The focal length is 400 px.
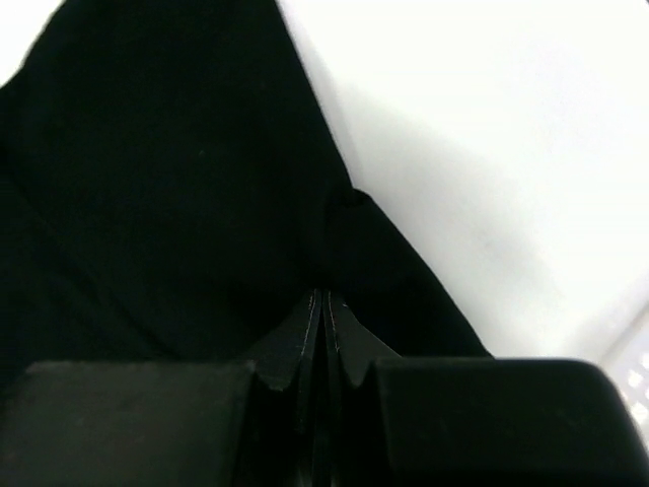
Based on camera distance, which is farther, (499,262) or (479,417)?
(499,262)

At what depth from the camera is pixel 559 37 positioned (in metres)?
0.153

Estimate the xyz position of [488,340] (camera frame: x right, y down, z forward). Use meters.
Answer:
(0.080, 0.047, 0.191)

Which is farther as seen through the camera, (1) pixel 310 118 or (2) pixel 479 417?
(1) pixel 310 118

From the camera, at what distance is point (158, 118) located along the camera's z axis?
0.132m

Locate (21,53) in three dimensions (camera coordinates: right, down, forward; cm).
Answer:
(-9.5, -6.0, 12.6)

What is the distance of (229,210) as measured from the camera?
144 mm

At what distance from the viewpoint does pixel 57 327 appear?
150mm

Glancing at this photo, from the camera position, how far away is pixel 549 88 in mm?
159

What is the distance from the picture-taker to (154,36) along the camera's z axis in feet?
0.404

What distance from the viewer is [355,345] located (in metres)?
0.089

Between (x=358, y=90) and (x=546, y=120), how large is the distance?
80 millimetres

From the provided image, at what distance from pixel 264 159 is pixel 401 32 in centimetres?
6.8

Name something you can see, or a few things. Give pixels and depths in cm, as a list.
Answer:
- black cloth (172, 183): 13.9 cm

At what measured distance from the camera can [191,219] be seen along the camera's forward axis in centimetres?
14.3

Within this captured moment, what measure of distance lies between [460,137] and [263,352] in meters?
0.119

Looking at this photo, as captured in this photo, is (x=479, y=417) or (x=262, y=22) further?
(x=262, y=22)

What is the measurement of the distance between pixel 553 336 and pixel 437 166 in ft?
0.360
